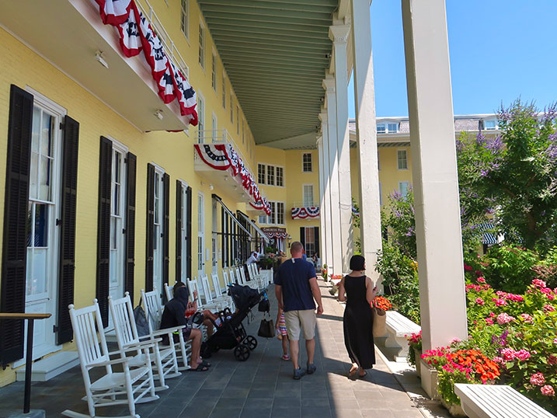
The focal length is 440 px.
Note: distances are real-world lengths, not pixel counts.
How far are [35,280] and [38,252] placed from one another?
1.16 ft

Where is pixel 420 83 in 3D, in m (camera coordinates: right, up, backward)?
(1.57, 1.38, -4.81)

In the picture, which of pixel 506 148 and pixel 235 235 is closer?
pixel 506 148

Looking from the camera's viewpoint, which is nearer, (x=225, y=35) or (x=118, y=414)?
(x=118, y=414)

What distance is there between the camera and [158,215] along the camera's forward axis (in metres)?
9.73

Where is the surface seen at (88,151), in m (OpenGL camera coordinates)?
(-2.85, 0.86, -6.59)

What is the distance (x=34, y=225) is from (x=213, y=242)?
10012 mm

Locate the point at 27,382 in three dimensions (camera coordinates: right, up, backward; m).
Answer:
(-1.82, -1.26, -3.17)

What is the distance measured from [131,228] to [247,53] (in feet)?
36.8

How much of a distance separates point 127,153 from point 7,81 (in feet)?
10.7

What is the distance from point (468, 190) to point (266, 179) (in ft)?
75.8

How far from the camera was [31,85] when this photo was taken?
5223mm

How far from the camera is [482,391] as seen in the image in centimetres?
363

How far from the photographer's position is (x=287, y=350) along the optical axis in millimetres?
6472

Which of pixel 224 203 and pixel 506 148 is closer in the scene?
pixel 506 148

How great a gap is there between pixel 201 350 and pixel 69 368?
5.62 feet

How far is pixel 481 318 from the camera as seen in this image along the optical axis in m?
5.61

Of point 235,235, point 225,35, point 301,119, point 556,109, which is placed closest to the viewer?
point 556,109

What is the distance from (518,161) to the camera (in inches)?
361

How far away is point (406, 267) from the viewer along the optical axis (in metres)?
8.84

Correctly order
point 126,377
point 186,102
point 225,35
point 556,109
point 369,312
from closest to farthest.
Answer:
point 126,377
point 369,312
point 186,102
point 556,109
point 225,35

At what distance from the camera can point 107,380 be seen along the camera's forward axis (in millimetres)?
4090

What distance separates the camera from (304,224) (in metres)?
33.9
